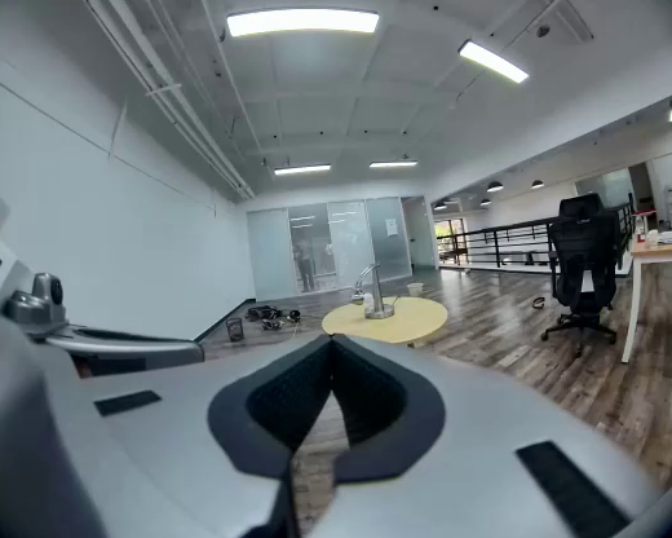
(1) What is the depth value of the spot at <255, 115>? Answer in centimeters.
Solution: I'd say 287.8 cm.
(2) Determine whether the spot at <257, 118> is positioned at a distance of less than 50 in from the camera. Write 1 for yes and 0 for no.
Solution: 0
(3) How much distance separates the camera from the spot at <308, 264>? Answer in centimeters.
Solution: Close to 524.8 cm.
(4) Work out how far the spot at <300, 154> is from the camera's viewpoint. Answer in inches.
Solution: 175.6 in from the camera.
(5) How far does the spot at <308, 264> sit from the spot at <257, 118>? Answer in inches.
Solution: About 145.6 in.
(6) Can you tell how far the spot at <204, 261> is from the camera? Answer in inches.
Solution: It's roughly 118.2 in from the lens.
